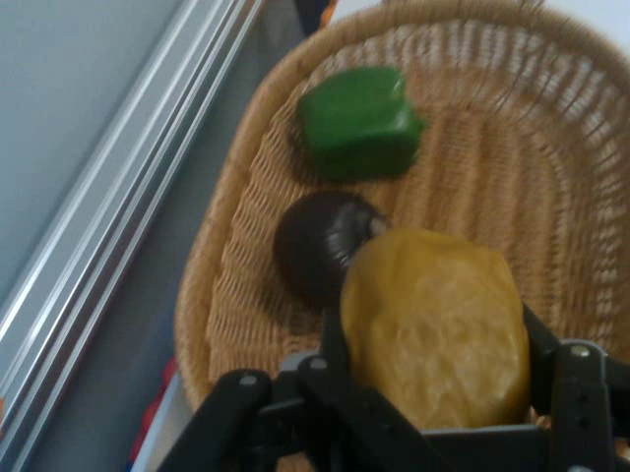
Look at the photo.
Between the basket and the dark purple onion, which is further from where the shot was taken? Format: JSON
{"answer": "basket"}

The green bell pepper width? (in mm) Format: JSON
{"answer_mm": 83}

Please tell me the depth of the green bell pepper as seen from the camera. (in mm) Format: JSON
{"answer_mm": 393}

